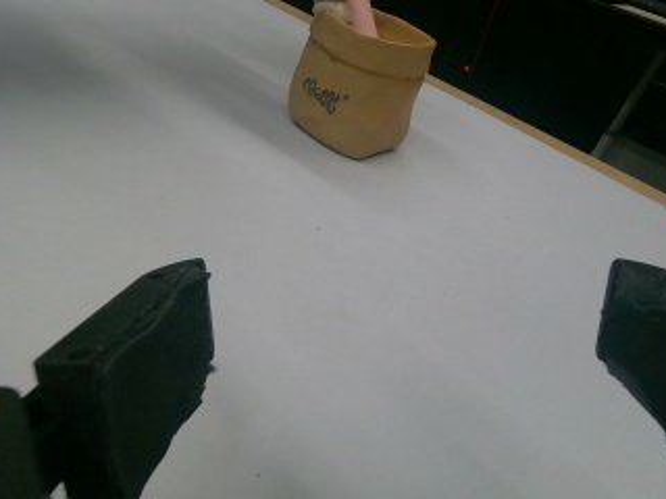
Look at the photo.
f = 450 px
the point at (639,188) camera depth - 17 in.
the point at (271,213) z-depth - 9 in.
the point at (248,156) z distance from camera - 11 in.
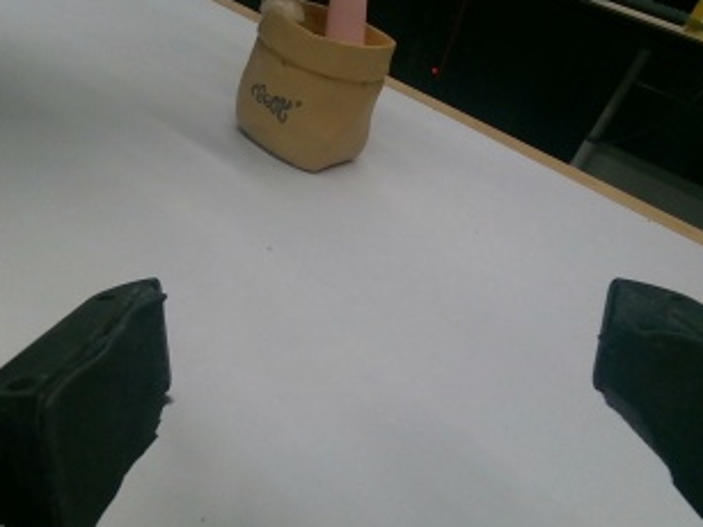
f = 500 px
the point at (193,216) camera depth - 9 in.
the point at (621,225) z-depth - 14 in.
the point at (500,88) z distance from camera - 67 in.
